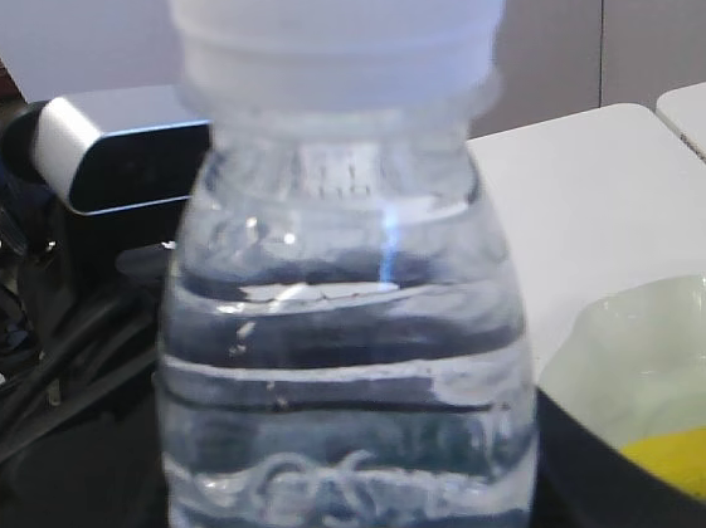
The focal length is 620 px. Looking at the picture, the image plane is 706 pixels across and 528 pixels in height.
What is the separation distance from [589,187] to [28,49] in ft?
3.25

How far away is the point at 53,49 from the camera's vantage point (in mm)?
1098

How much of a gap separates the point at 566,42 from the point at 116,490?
1.36m

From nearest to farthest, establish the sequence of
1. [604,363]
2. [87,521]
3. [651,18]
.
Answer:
[87,521], [604,363], [651,18]

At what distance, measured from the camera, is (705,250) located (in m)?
0.55

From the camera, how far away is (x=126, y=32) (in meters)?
1.10

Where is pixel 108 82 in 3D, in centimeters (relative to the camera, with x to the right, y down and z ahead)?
(-46.1, -34.3, 115.0)

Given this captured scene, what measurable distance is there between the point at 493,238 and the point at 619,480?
0.53 metres

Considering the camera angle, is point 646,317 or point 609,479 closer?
point 609,479

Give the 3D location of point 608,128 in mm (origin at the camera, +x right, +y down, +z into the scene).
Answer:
(298, -158, 718)

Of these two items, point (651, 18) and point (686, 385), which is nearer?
point (686, 385)

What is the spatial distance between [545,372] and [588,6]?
1037mm

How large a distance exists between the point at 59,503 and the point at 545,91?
1391 millimetres

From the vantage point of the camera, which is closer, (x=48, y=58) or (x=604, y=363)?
(x=604, y=363)

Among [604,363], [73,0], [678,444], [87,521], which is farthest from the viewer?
[73,0]

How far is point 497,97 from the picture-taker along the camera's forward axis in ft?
4.16

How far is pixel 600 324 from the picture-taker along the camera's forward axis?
0.46 meters

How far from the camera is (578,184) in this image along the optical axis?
656 millimetres

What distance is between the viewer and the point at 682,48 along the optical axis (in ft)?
3.85

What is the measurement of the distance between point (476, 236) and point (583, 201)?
0.437 feet

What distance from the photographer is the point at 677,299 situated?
0.46 m

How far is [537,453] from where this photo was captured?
0.08 metres

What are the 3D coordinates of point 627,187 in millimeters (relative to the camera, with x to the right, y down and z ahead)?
(281, -78, 634)
